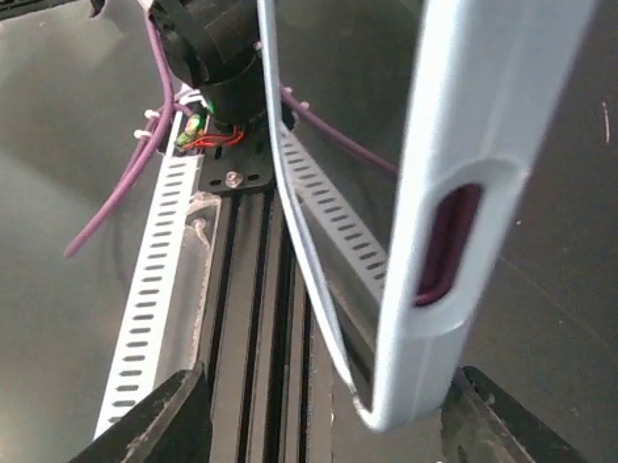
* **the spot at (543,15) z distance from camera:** 0.042 m
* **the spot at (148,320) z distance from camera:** 0.405 m
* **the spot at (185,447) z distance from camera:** 0.091 m
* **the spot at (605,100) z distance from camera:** 0.404 m
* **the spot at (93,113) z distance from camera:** 0.572 m
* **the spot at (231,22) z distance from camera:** 0.377 m
